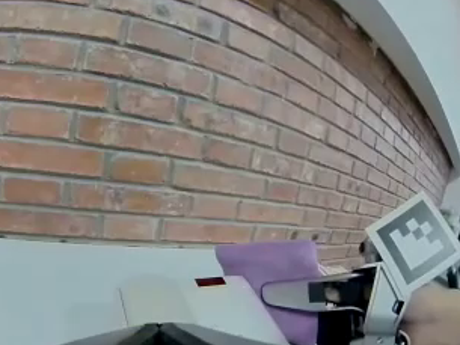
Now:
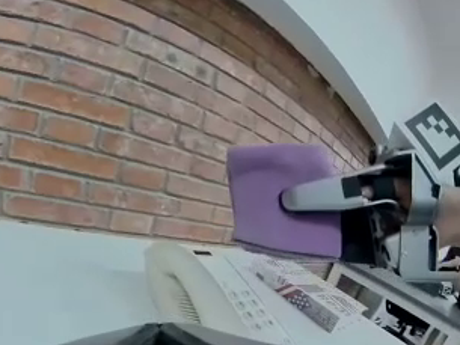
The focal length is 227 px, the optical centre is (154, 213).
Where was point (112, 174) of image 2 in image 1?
[97, 169]
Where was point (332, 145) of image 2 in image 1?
[380, 113]
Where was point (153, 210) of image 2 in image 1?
[156, 210]
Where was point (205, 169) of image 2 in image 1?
[224, 151]
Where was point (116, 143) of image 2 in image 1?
[98, 129]
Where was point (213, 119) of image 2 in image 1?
[228, 85]
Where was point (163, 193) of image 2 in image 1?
[168, 188]
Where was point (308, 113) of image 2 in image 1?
[350, 74]
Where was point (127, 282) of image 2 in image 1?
[104, 323]
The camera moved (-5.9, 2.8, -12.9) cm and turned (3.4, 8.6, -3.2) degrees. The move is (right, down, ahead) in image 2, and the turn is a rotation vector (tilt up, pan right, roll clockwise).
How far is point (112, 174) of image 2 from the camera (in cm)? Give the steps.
Same point in image 1: (97, 169)
Lens distortion: small
Corrected for the turn = (97, 169) rotated by (-3.4, -8.6, 3.2) degrees = (62, 177)
Parallax in x = 62 - 112 = -50 px
Pixels from centre = 62 - 154 = -92 px
Depth = (focal length * move right - pixels from centre * move ahead) / parallax = (227 * (-5.9) - (-92) * (-12.9)) / (-50) = (-1339.3 - 1186.8) / (-50) = -2526.1 / (-50) = 50.5 cm
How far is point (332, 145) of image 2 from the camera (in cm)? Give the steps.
Same point in image 1: (380, 113)
Lens distortion: too large to triangulate
Depth ≈ 81.9 cm
